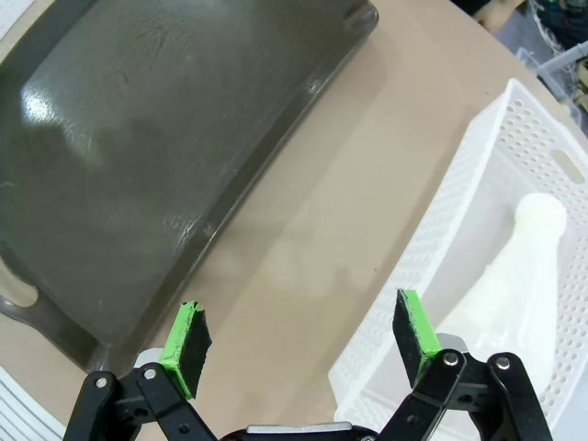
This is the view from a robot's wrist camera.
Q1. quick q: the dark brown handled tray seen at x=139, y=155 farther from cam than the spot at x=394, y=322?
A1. yes

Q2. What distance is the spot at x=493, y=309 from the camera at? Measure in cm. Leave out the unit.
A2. 21.3

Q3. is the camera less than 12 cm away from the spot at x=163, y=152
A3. no

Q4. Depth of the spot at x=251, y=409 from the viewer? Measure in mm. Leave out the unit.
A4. 233

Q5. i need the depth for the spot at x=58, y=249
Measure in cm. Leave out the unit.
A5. 21.9

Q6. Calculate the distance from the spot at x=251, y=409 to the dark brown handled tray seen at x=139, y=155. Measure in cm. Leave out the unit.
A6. 21.5

